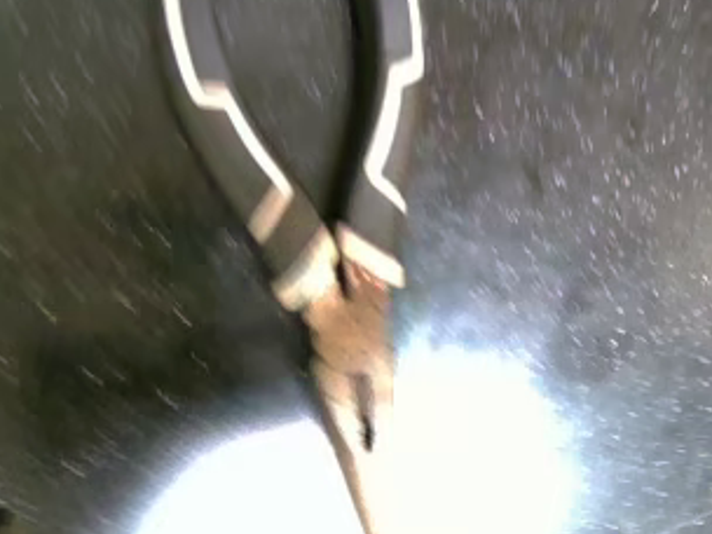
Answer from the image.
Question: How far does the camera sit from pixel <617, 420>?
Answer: 202 mm.

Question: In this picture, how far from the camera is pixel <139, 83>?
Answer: 172 mm.

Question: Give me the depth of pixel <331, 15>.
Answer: 181 mm.

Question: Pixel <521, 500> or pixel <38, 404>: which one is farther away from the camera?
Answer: Pixel <521, 500>.

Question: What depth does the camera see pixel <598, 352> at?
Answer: 200 mm.

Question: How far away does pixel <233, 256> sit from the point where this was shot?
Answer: 178 mm.

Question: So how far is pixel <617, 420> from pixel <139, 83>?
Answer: 148 mm.

